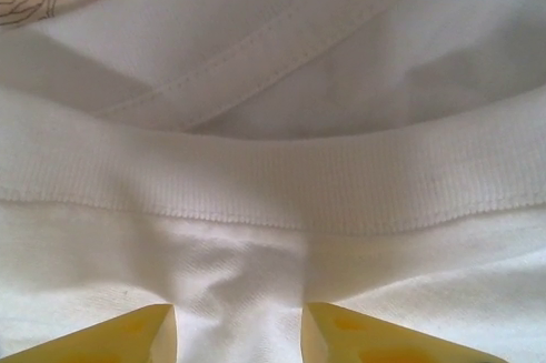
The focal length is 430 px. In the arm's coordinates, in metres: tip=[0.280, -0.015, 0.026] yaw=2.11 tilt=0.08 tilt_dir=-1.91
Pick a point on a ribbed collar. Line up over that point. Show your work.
Ribbed collar: at (239, 179)
Going straight down, the gripper lands at: (242, 285)
Gap right in the picture ≈ 0.000 m
Gap up in the picture ≈ 0.027 m
Picture right, in the arm's axes = (cos(yaw), sin(yaw)) = (cos(2.11), sin(2.11)) = (-0.513, 0.858)
Picture up, in the arm's axes = (-sin(yaw), cos(yaw)) = (-0.858, -0.513)
Move = gap right × picture right + gap up × picture up = 0.000 × (-0.513, 0.858) + 0.027 × (-0.858, -0.513) = (-0.023, -0.014) m
New position = tip + move = (0.280, -0.015) + (-0.023, -0.014) = (0.257, -0.029) m
Distance to move = √((-0.023)² + (-0.014)²) = 0.027 m
Lined up before the move (within 0.02 m)? 0.027 ≥ 0.02, so no
